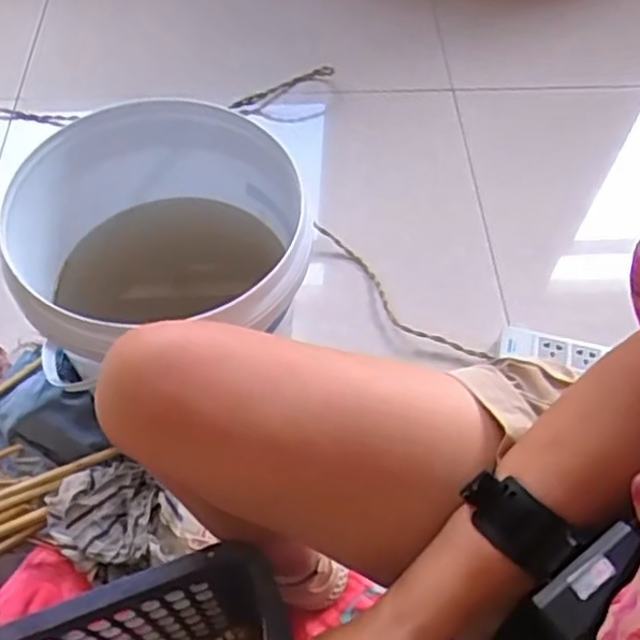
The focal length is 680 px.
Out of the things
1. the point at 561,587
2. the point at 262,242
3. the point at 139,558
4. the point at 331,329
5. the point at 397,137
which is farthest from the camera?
the point at 397,137

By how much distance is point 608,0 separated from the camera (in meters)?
1.439

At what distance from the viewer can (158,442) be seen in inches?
15.47

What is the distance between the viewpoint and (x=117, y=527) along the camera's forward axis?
0.744 meters

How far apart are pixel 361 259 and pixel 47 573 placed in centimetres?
61.3

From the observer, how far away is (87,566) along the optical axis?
73.2cm

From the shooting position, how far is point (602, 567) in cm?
36.1

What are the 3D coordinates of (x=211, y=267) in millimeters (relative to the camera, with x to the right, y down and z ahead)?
(-150, -72, 930)

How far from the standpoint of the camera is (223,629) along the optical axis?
723 mm

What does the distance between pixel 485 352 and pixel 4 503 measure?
647 mm

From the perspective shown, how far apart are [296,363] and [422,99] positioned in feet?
3.361

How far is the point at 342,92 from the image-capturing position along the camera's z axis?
4.292ft

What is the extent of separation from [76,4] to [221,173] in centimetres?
102.2

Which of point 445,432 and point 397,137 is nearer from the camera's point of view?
point 445,432

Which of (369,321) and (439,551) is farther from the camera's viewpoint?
(369,321)

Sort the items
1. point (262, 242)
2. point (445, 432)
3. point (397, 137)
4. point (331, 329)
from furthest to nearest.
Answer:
point (397, 137) → point (331, 329) → point (262, 242) → point (445, 432)

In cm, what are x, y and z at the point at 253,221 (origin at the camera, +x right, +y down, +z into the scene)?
(-8.5, -12.6, 86.5)

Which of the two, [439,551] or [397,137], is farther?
[397,137]

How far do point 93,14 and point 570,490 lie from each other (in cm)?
157.7

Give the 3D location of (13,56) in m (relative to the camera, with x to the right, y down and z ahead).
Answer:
(-0.680, -0.585, 1.480)

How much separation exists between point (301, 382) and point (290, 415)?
0.020 metres

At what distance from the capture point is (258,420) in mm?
390

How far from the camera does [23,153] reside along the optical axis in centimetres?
124.9
